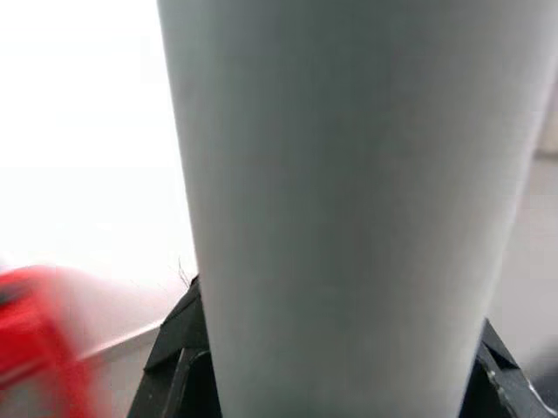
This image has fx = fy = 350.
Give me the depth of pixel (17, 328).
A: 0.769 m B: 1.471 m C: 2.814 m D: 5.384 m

A

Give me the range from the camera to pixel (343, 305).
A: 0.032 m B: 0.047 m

B

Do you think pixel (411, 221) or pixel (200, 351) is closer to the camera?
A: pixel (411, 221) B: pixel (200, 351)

A

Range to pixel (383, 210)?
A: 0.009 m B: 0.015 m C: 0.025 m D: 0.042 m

D

